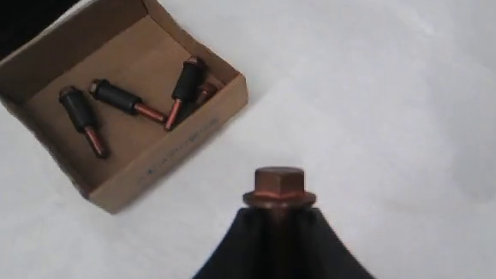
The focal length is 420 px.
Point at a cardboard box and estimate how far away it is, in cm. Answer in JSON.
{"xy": [170, 140], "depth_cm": 31.0}
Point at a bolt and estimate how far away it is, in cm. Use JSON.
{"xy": [278, 187], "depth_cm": 11.0}
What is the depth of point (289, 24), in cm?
39.2
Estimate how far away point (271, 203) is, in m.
0.11
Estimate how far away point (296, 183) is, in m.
0.11
